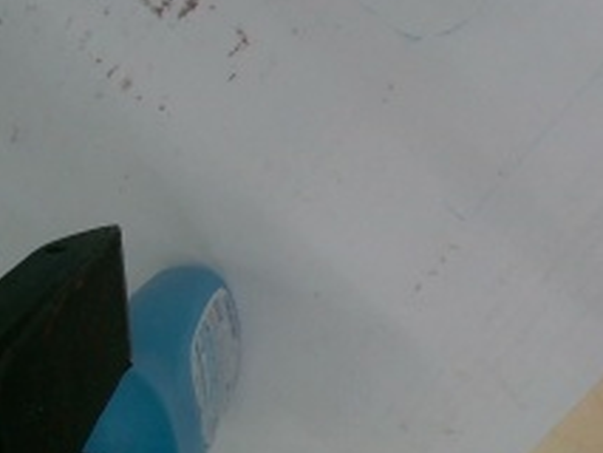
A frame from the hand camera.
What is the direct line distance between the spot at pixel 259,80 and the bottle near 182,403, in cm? The real-world distance between the spot at pixel 259,80 and the bottle near 182,403 is approximately 18.4 cm.
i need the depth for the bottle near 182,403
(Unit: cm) From the viewpoint of this photo, the bottle near 182,403 is 21.6 cm away.
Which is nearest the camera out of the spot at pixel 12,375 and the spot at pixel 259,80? Looking at the spot at pixel 12,375 and the spot at pixel 259,80, the camera sits closer to the spot at pixel 12,375.
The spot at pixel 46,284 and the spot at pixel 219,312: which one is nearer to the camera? When the spot at pixel 46,284 and the spot at pixel 219,312 are compared by distance to the camera, the closer is the spot at pixel 46,284.
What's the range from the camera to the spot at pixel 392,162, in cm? Seen from the camera, the spot at pixel 392,162 lies at a depth of 33.7 cm.
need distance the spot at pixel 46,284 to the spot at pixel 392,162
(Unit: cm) The vector from the spot at pixel 46,284 to the spot at pixel 392,162 has a length of 27.5 cm.
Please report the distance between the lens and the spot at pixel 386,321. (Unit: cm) The spot at pixel 386,321 lies at roughly 34.9 cm from the camera.
